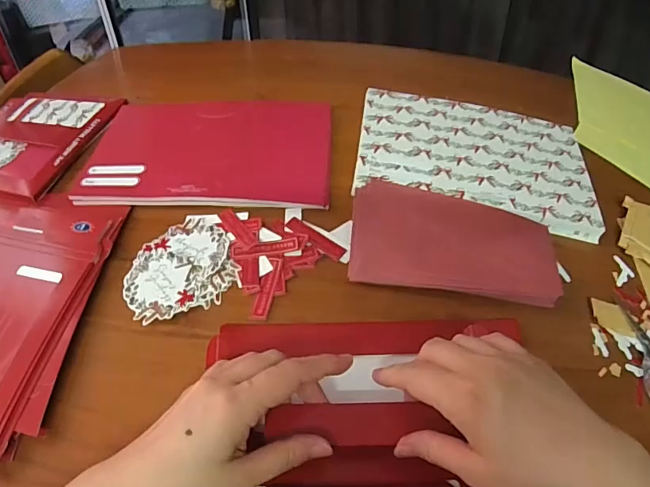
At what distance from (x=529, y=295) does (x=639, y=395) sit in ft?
0.45

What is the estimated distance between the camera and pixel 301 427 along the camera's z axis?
0.31 m

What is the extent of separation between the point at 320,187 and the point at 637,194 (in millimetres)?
375

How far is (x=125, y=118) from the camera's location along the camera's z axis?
53.7 centimetres

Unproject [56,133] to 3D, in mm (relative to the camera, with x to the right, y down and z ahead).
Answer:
(-317, -144, 519)

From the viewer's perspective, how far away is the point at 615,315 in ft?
1.28

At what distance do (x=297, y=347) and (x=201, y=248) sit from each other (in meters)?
0.13

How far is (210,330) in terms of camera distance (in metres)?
0.37

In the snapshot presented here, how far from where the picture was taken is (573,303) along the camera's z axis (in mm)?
401

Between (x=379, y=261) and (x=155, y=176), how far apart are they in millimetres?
238

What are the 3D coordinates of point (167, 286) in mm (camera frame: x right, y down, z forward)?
(-131, 35, 393)

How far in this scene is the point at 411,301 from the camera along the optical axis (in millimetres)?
397

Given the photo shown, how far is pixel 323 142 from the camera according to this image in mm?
515

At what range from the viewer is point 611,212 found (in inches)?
18.48

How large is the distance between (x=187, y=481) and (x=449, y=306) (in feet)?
0.82

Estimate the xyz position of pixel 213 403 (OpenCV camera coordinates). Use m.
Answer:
(-0.062, 0.090, 0.260)

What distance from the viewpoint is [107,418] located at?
32.0 cm
